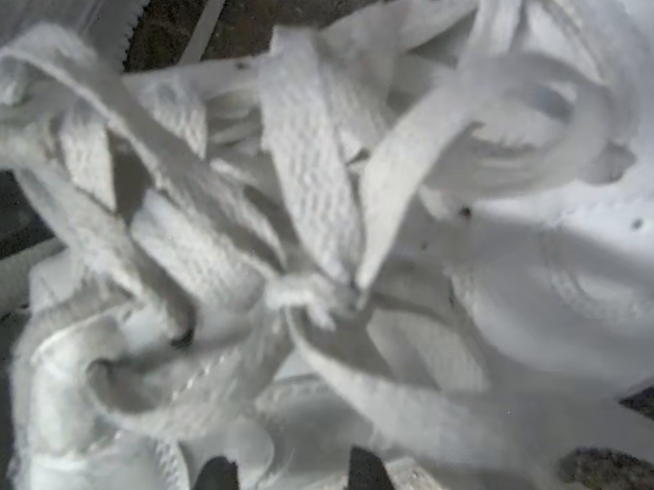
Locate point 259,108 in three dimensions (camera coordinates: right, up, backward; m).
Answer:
(-0.011, 0.021, -0.087)

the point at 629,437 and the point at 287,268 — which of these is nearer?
the point at 287,268

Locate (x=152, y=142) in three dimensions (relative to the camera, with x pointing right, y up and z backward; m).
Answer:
(-0.026, 0.014, -0.079)

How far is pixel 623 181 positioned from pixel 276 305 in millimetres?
65

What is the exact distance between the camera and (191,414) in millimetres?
84

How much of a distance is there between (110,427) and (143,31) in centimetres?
17.9

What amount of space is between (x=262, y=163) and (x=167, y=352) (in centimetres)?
3.0

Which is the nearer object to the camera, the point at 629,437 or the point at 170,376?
the point at 170,376

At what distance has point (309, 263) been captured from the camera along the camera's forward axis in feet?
0.27

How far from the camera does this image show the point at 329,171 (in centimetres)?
8.1

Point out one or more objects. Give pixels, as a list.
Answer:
- tangled laces (269, 208)

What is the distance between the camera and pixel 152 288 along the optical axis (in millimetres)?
80

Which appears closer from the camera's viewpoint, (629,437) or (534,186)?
(534,186)

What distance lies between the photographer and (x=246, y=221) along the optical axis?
0.08 m

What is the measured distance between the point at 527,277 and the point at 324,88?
0.181 feet

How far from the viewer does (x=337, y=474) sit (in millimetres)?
120

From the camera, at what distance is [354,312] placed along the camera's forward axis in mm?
89

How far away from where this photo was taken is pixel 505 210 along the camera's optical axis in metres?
0.10
